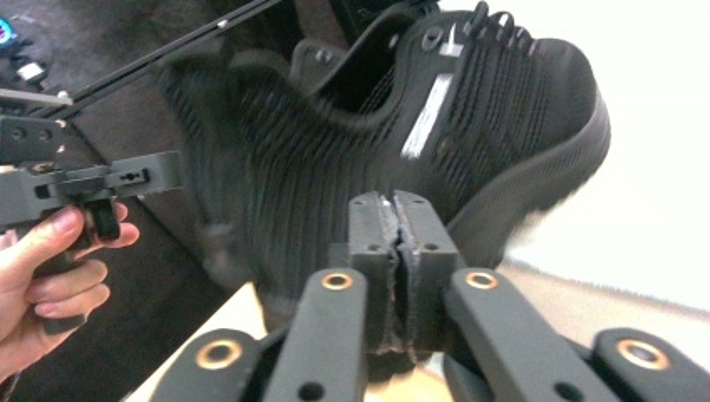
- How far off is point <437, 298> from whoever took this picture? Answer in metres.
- 0.081 m
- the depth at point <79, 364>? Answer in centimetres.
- 108.1 cm
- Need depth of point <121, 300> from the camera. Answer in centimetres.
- 113.3 cm
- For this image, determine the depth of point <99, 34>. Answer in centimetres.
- 106.0 cm
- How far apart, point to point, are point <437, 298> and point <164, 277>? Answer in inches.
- 52.5 in
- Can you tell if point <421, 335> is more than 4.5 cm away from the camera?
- yep
